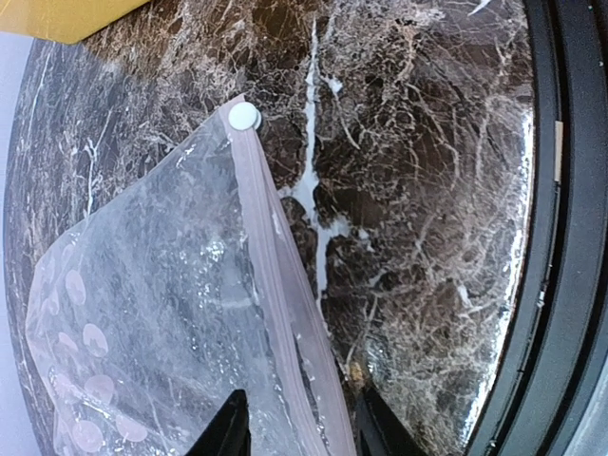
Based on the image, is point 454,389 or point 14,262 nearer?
point 454,389

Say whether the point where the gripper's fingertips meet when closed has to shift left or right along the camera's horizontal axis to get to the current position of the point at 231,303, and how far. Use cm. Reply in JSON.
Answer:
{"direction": "left", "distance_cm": 4.1}

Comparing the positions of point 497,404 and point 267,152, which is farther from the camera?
point 267,152

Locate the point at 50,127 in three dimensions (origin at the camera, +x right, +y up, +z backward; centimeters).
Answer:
(-30.8, 12.7, -31.5)

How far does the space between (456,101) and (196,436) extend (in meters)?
0.282

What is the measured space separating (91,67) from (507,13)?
0.366 meters

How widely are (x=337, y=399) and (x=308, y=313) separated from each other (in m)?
0.052

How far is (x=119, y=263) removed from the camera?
24.1cm

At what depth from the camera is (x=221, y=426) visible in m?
0.069

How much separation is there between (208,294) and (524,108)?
8.07 inches

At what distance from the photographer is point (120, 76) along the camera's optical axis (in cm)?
24.4

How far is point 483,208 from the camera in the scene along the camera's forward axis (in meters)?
0.130

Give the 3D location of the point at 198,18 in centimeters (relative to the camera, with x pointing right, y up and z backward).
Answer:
(-7.4, 15.8, -20.3)

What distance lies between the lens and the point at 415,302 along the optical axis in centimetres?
14.5

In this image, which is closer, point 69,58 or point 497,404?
point 497,404

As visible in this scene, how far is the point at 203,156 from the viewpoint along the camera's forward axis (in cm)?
19.7

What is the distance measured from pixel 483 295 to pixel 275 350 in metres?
0.114

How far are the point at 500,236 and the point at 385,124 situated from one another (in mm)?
76

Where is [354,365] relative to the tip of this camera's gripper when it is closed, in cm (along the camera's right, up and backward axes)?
(2.8, -1.7, -6.6)

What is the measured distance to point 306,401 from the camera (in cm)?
16.8

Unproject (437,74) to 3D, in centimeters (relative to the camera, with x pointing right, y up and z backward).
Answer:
(6.9, 7.5, -13.6)

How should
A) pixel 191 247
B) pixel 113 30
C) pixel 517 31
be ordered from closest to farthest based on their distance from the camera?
1. pixel 517 31
2. pixel 191 247
3. pixel 113 30

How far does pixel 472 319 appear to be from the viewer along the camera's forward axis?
0.435 feet

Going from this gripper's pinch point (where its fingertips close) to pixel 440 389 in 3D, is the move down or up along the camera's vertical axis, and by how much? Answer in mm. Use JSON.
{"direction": "down", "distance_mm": 26}

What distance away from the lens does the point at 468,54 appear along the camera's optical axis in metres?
0.128

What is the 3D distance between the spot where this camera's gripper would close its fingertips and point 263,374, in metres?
0.098

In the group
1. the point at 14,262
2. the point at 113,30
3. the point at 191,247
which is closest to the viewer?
the point at 191,247
